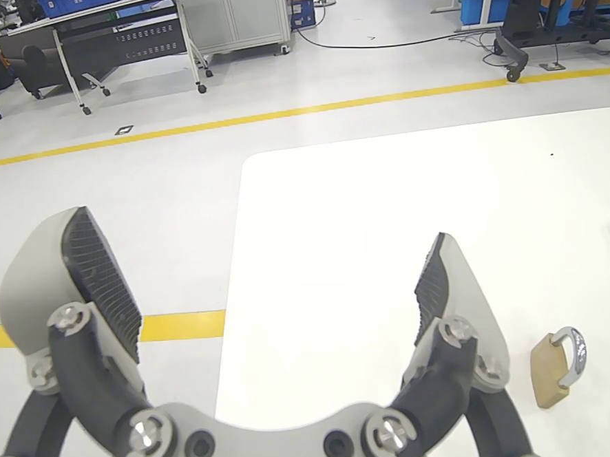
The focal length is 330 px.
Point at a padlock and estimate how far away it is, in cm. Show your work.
Position in the image: (551, 374)
Opposite edges: (558, 330), (558, 401)
Apparent size = 401 - 330 = 71 px
Actual size: about 4.8 cm
Depth = focal length * actual size / apparent size = 330 * 4.8 / 71 = 22.3 cm
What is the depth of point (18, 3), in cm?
281.6
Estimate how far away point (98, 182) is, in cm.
201.9
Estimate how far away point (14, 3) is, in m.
2.878
